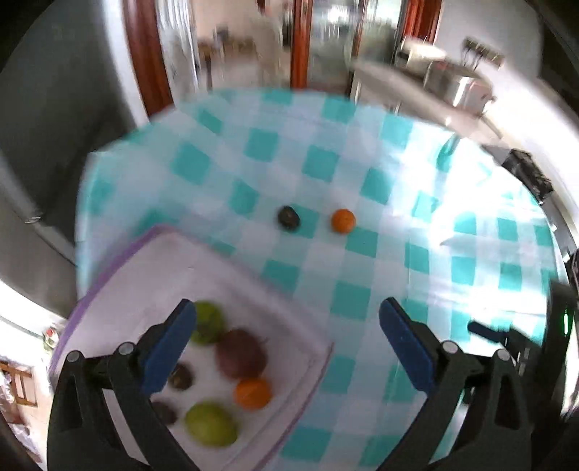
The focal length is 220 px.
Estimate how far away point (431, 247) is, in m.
0.387
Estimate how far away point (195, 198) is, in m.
0.335
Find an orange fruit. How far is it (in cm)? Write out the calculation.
Position in the image: (343, 220)
Edges: (330, 221), (356, 221)
Apparent size = 356 − 330 = 26 px
Actual size ≈ 4.6 cm
Depth = focal length × actual size ÷ apparent size = 220 × 4.6 ÷ 26 = 38.9 cm
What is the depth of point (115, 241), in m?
0.249
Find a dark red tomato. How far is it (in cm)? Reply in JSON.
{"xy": [241, 353], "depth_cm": 23.0}
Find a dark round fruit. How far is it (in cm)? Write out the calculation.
Position in the image: (288, 217)
Edges: (280, 209), (296, 229)
Apparent size = √((296 − 280)² + (229 − 209)²) = 26 px
Actual size ≈ 4.5 cm
Depth = focal length × actual size ÷ apparent size = 220 × 4.5 ÷ 26 = 38.1 cm
